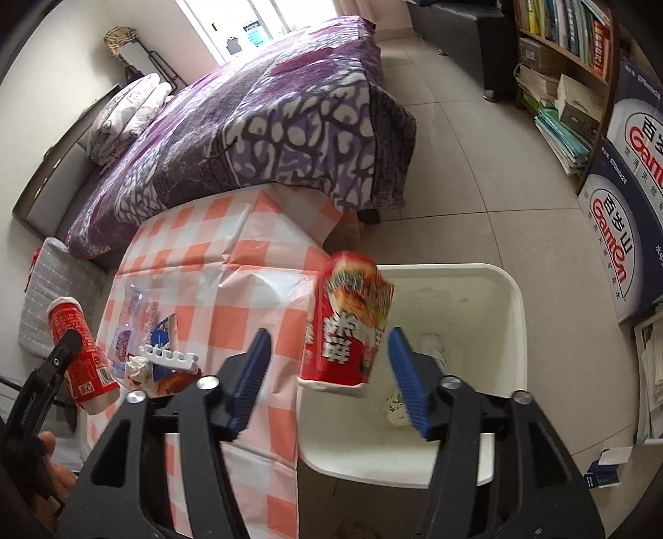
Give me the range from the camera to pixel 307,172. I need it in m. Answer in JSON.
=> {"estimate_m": 0.422}
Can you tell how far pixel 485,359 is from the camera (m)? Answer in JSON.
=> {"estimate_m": 0.299}
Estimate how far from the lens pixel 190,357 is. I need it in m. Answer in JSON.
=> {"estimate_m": 0.281}
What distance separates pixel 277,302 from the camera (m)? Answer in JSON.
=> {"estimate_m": 0.297}
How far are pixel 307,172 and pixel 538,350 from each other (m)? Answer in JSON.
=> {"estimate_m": 0.568}
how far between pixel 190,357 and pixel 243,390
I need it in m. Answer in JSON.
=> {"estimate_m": 0.266}
